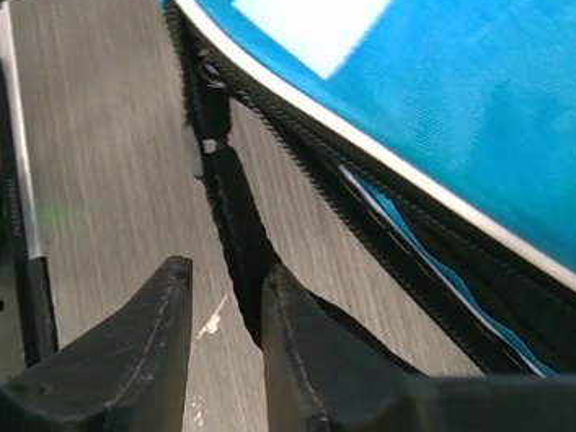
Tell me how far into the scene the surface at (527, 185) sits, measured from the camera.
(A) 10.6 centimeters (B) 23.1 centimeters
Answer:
A
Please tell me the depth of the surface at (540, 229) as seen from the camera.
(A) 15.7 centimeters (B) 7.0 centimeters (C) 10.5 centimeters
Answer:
C
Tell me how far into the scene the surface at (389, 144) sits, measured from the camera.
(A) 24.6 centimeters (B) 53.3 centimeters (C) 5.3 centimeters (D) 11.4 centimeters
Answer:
D
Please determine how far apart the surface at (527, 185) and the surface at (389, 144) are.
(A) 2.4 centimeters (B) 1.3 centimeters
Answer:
A
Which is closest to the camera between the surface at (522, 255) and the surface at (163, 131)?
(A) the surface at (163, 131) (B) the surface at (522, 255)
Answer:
B
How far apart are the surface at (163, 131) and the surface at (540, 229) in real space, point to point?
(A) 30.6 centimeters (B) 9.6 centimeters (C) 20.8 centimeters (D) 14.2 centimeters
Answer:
C
